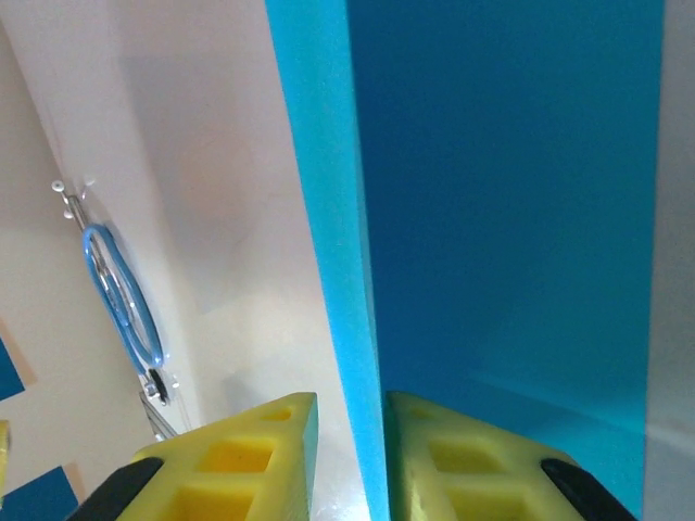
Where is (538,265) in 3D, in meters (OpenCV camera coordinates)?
(0.041, 0.001, 0.090)

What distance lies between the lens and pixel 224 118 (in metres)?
0.175

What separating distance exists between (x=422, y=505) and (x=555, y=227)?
59 millimetres

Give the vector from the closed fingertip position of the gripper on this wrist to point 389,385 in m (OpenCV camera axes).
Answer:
(0.013, 0.007, 0.044)

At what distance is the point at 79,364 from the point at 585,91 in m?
0.700

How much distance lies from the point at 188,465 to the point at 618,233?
82 mm

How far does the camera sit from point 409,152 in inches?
4.09

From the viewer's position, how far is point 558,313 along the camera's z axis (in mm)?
91

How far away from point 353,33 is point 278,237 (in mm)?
88

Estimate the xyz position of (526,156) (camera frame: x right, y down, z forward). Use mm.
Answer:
(36, -21, 85)

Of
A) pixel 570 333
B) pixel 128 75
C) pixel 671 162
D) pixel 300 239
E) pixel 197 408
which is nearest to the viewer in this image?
pixel 671 162

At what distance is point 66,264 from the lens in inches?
22.86

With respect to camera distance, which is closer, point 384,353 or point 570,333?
point 570,333

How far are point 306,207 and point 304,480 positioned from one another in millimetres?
96

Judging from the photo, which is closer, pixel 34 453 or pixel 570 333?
pixel 570 333

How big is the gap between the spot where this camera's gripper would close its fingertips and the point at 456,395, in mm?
39

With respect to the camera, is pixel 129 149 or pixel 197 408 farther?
pixel 197 408

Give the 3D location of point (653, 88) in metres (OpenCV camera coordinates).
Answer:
(0.049, -0.027, 0.067)

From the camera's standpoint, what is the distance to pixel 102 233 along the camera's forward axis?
0.429 m

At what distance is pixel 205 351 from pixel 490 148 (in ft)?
0.895

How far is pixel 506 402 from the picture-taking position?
10.8cm

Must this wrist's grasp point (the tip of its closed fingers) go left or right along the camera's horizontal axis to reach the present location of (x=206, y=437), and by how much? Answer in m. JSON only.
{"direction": "left", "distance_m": 0.024}

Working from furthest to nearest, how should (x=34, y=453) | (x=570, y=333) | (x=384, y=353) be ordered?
(x=34, y=453)
(x=384, y=353)
(x=570, y=333)

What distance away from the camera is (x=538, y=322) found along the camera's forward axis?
95 mm

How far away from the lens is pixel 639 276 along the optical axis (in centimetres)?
7.7

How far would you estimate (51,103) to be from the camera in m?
0.442

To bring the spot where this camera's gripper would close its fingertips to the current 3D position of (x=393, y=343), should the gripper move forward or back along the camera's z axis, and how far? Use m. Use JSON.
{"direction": "forward", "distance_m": 0.036}
